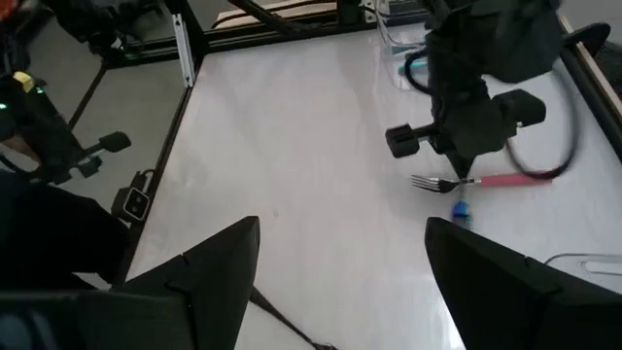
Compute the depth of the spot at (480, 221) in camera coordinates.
From where the picture was taken, the spot at (480, 221) is about 43.5 centimeters away.

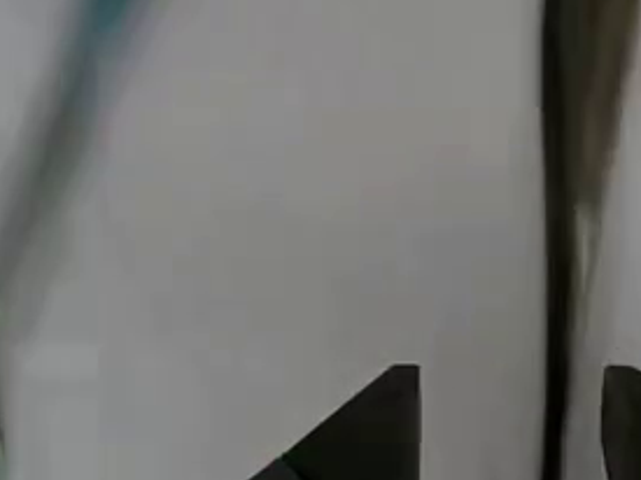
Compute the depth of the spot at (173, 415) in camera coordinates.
From where the picture was taken, the spot at (173, 415) is about 17.4 centimeters away.

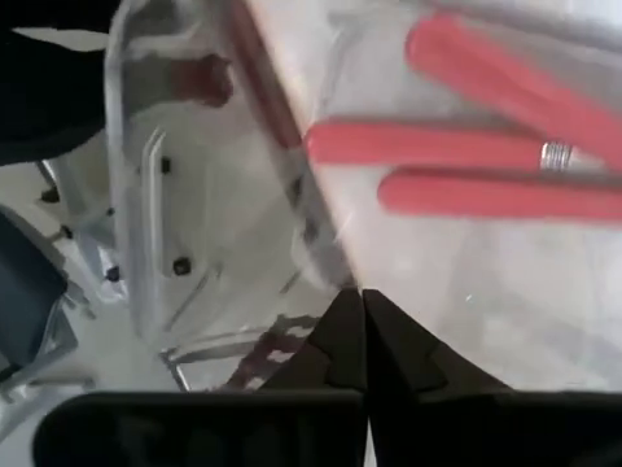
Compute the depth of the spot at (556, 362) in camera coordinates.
From where the picture was taken, the spot at (556, 362) is about 20.4 centimeters away.

